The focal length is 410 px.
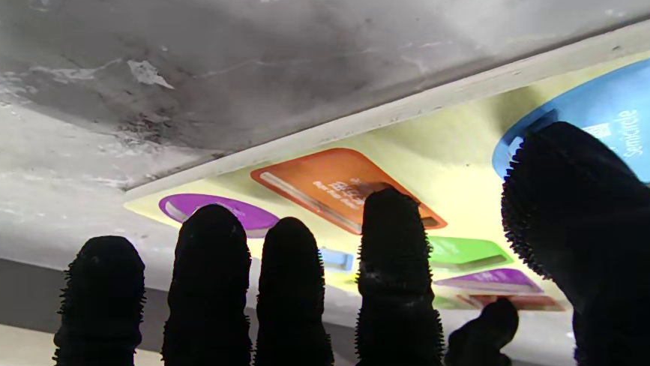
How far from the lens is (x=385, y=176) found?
0.107m

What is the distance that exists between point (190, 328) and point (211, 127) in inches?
2.00

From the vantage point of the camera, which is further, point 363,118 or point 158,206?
point 158,206

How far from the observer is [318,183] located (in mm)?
117

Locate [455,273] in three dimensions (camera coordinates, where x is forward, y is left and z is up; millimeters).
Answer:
(181, -56, -40)

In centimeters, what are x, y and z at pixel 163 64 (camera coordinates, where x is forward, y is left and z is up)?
(8.5, 3.4, 2.5)

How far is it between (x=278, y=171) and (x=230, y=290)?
0.037m

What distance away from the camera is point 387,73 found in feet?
0.266

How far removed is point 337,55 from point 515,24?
29 millimetres

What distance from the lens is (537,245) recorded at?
0.232 feet

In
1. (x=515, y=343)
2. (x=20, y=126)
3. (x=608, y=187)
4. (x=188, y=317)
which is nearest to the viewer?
(x=608, y=187)

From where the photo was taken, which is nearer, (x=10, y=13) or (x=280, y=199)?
(x=10, y=13)

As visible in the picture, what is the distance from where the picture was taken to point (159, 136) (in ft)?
0.375

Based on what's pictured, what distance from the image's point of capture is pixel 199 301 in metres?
0.093

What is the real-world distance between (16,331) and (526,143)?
0.467 meters

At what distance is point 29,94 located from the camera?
0.331 feet

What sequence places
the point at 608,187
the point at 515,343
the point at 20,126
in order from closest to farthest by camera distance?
the point at 608,187 < the point at 20,126 < the point at 515,343

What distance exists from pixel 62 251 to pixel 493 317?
0.312m

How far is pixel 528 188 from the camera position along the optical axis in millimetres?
73

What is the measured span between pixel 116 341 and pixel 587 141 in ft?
0.351

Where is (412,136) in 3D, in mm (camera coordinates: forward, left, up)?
(92, -19, 10)

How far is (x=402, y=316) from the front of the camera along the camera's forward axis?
10.2cm

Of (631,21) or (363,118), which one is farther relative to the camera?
(363,118)
